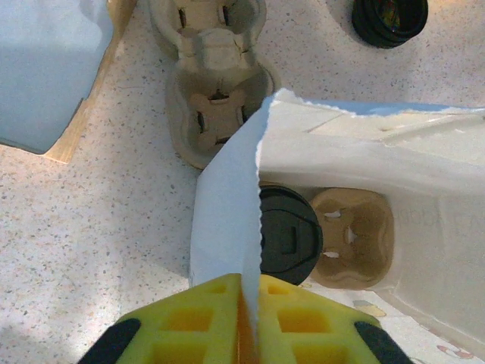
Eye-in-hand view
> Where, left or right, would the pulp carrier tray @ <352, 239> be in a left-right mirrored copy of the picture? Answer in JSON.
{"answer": "left"}
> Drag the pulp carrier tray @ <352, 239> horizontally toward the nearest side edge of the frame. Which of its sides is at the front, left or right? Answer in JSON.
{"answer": "right"}
